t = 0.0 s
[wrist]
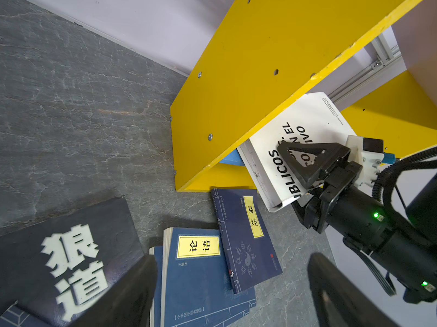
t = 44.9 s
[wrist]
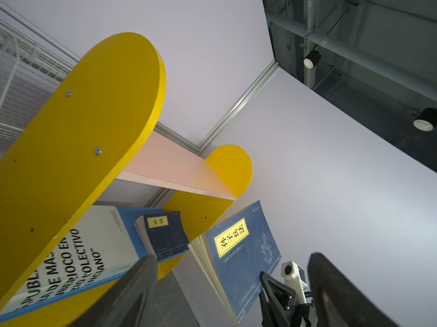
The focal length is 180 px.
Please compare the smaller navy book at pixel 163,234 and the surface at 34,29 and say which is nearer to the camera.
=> The surface at 34,29
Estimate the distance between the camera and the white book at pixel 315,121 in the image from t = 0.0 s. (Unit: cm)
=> 32.4 cm
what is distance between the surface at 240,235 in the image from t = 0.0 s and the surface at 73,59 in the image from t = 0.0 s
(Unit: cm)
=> 45.9 cm
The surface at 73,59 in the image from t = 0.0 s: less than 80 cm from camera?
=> Yes
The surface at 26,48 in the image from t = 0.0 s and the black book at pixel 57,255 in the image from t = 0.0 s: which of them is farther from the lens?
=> The surface at 26,48 in the image from t = 0.0 s
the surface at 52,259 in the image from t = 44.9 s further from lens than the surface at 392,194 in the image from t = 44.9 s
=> No
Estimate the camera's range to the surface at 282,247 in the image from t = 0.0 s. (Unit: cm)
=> 48.6 cm
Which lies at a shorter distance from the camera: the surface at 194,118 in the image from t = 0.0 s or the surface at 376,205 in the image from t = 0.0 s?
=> The surface at 376,205 in the image from t = 0.0 s
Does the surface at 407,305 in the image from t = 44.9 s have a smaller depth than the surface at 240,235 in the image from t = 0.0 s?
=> No
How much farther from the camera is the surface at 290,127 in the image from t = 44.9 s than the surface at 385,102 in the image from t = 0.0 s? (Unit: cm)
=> 30.5 cm
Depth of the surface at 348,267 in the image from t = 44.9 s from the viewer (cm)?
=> 60.8 cm
